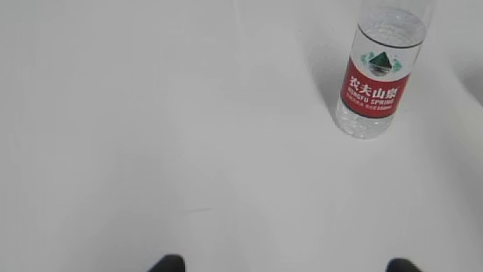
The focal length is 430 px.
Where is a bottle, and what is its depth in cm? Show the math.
Position in the image: (396, 10)
Endpoints: (354, 40), (417, 57)
Size in pixels = sqrt((417 - 354)^2 + (57 - 40)^2) = 65 px
True size ≈ 5.7 cm
Depth = focal length * true size / size in pixels = 430 * 5.7 / 65 = 37.7 cm
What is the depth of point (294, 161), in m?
0.438
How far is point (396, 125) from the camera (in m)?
0.481
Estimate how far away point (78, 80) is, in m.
0.494
